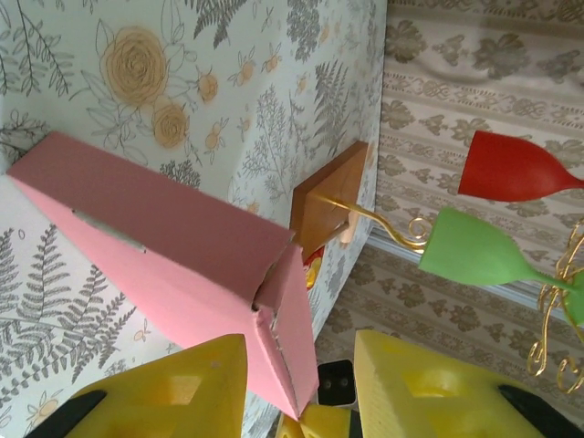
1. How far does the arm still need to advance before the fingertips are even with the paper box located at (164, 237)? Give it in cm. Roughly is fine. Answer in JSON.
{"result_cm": 4}
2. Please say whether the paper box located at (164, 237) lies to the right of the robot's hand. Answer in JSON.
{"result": false}
